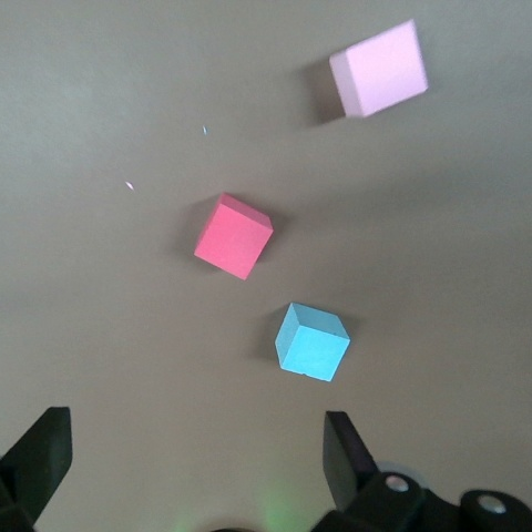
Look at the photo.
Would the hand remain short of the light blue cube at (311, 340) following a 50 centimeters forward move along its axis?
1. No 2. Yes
1. No

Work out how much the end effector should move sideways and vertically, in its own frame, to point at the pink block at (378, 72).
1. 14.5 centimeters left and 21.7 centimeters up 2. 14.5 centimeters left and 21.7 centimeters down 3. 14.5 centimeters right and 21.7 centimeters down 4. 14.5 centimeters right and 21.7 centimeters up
4. 14.5 centimeters right and 21.7 centimeters up

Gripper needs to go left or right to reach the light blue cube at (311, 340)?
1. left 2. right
2. right

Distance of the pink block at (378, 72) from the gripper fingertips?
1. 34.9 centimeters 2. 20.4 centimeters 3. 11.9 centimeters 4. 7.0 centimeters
1. 34.9 centimeters

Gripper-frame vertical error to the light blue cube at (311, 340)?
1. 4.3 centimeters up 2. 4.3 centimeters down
2. 4.3 centimeters down

